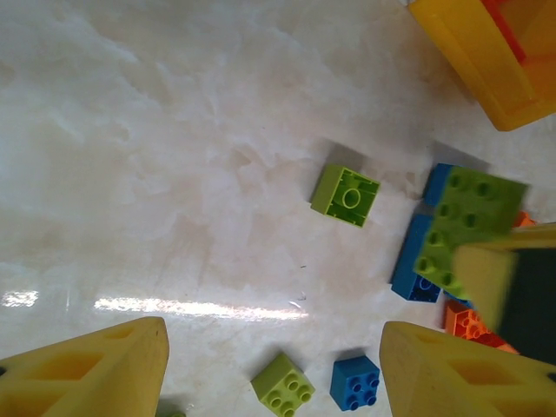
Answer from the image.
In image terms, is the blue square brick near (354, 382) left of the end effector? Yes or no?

no

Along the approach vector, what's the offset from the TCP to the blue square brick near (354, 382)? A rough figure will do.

0.11 meters

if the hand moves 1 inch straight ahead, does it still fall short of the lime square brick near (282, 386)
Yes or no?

yes

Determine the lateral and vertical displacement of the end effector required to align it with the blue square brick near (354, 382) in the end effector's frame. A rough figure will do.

0.06 meters right, then 0.16 meters down

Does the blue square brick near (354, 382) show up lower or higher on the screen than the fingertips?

lower

